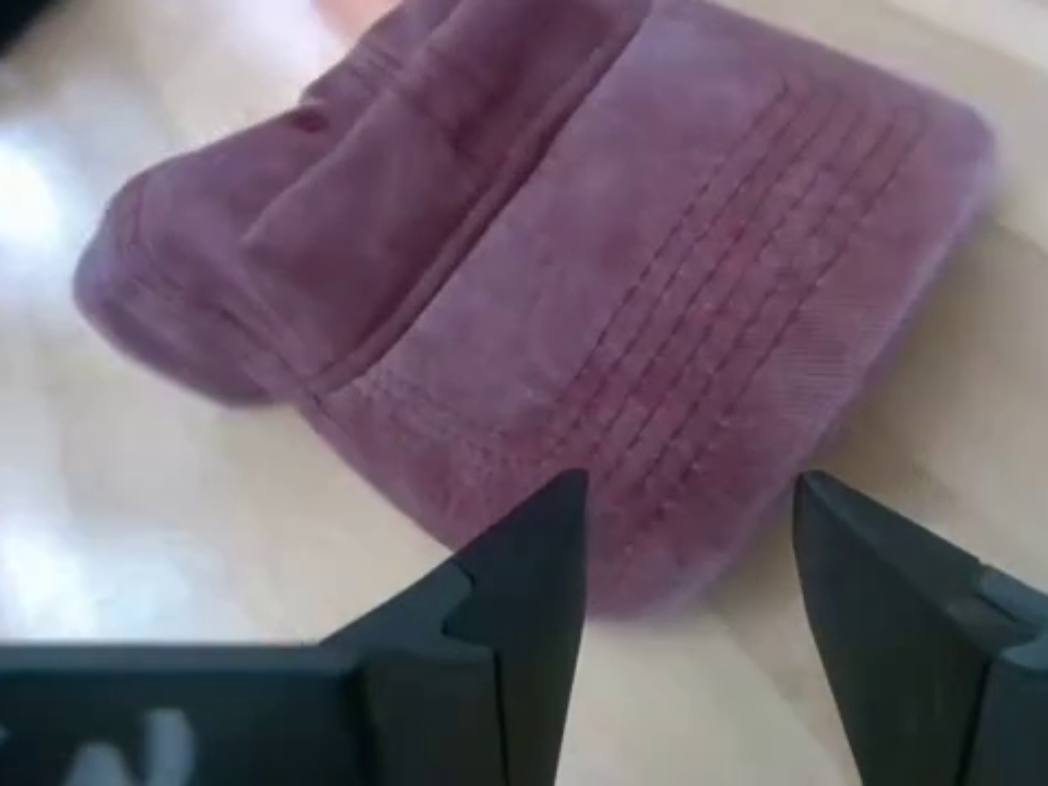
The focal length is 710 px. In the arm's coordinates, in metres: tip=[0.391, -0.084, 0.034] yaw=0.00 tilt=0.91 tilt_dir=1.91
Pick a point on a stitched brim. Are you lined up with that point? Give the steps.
Stitched brim: at (699, 372)
Going straight down, the gripper lands at: (720, 534)
Gap right in the image: about 0.001 m
Gap up in the image: about 0.026 m
Image right, in the arm's axes = (cos(yaw), sin(yaw)) = (cos(0.00), sin(0.00)) = (1.000, 0.000)
Image up, in the arm's axes = (-sin(yaw), cos(yaw)) = (0.000, 1.000)
Move = gap right * image right + gap up * image up = 0.001 * (1.000, 0.000) + 0.026 * (0.000, 1.000) = (0.001, 0.026) m
Target = tip + move = (0.391, -0.084) + (0.001, 0.026) = (0.392, -0.058) m
Length of the move = sqrt(0.001^2 + 0.026^2) = 0.026 m
Lined up (within 0.02 m)? 0.026 >= 0.02, so no
